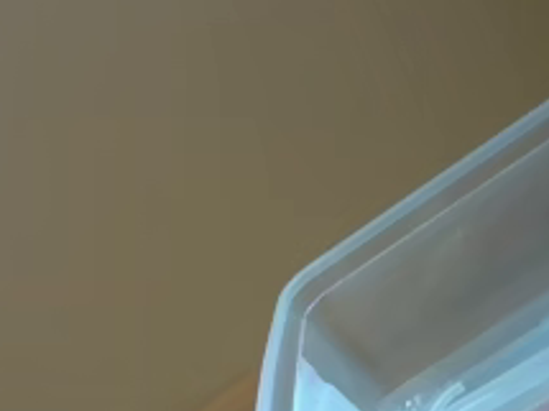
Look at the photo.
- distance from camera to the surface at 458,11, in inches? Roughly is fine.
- 22 inches from the camera.
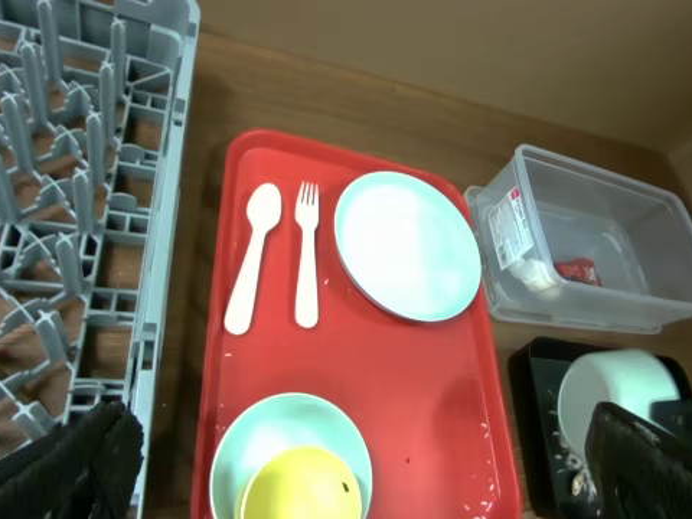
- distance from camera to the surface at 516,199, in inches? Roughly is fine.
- 20 inches from the camera.
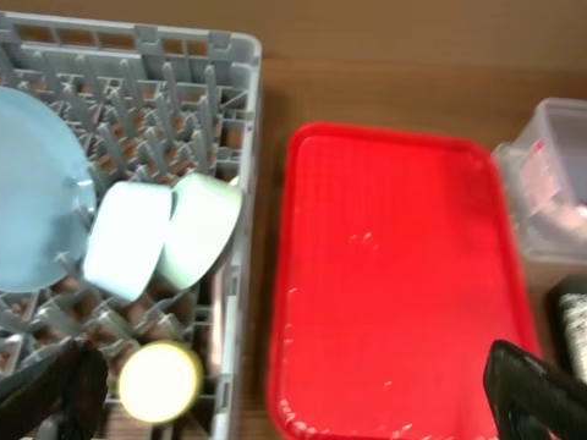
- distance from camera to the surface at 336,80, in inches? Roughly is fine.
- 25 inches from the camera.
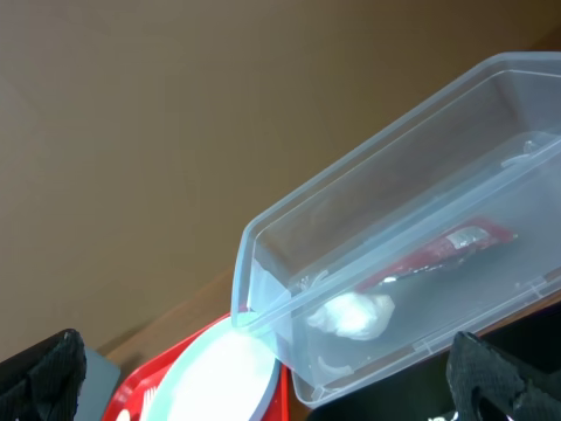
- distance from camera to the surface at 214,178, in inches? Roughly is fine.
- 23 inches from the camera.
